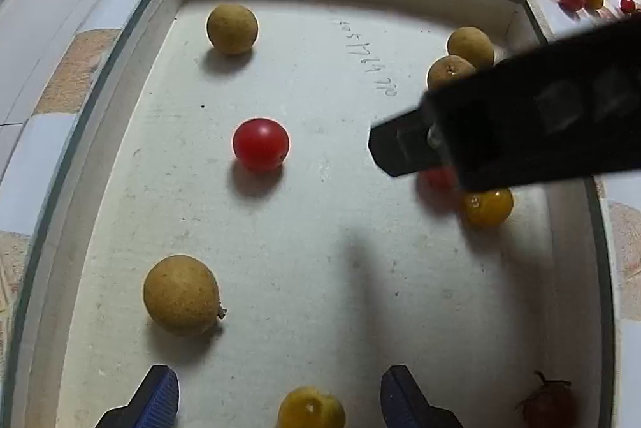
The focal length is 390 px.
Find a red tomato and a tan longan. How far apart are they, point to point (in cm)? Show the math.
Red tomato: at (261, 143), depth ≈ 13.9 cm
Tan longan: at (181, 295), depth ≈ 11.8 cm
Offset in the image plane ≈ 5.9 cm
Depth offset = 13.9 − 11.8 = 2.1 cm
Distance = √(offset in the image plane² + depth offset²) = √(5.9² + 2.1²) = 6.3 cm
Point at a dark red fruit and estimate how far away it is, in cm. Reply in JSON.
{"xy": [548, 410], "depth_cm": 11.5}
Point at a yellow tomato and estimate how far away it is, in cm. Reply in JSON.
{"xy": [311, 420], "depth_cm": 11.3}
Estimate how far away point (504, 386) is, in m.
0.132
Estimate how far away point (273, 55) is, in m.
0.174
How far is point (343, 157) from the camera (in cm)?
15.7
